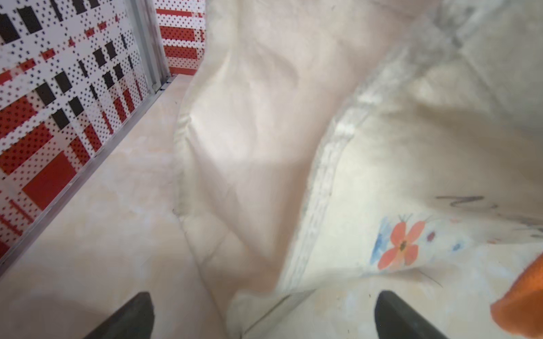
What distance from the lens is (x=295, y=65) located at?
129 millimetres

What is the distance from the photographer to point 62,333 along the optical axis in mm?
172

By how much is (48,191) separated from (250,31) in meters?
0.341

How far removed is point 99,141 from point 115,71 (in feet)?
0.391

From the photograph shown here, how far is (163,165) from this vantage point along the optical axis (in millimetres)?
304

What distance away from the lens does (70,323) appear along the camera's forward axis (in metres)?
0.176

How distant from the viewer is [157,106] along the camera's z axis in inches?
15.63

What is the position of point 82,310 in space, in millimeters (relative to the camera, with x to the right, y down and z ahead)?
(-158, 110, 183)

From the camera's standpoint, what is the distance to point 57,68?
291 millimetres

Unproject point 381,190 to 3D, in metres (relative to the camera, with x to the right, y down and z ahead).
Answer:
(0.049, 0.009, 0.105)

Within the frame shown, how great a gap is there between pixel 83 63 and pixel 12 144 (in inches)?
5.66

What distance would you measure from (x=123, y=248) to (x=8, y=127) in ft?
0.605

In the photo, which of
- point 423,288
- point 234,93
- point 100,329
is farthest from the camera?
point 423,288

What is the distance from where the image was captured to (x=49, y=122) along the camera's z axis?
0.287 meters

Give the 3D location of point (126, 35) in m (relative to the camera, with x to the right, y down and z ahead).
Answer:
(-0.264, -0.227, 0.412)

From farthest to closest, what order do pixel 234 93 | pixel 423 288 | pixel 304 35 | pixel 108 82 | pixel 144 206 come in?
pixel 108 82
pixel 144 206
pixel 423 288
pixel 234 93
pixel 304 35

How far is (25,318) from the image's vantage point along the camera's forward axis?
0.175 meters

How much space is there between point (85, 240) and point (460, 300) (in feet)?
1.203

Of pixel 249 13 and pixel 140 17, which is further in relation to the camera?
pixel 140 17

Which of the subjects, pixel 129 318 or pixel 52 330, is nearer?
pixel 129 318

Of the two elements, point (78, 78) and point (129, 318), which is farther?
point (78, 78)

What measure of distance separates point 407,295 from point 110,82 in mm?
503

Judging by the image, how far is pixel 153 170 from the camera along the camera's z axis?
0.970 feet
